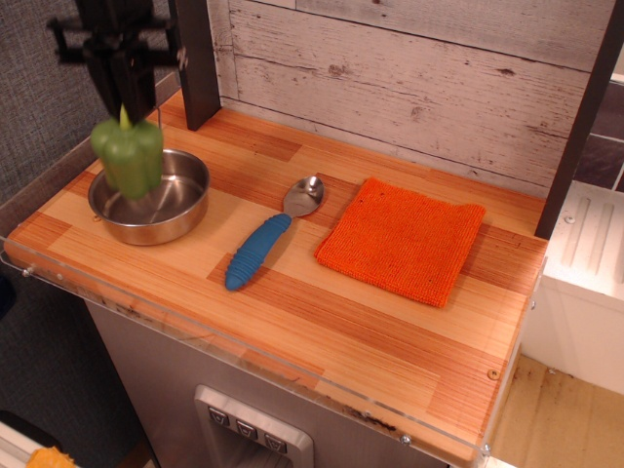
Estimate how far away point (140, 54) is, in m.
0.40
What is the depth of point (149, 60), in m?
0.40
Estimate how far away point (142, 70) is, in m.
0.41
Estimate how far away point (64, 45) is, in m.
0.42
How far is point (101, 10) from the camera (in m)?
0.38
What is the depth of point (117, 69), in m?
0.40
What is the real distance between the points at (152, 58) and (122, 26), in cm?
2.7
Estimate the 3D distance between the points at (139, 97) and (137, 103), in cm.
0.5
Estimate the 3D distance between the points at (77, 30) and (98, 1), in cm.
3.3
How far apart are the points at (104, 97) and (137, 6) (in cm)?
6.7
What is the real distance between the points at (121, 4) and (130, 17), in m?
0.01
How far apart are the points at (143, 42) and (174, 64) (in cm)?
3.1
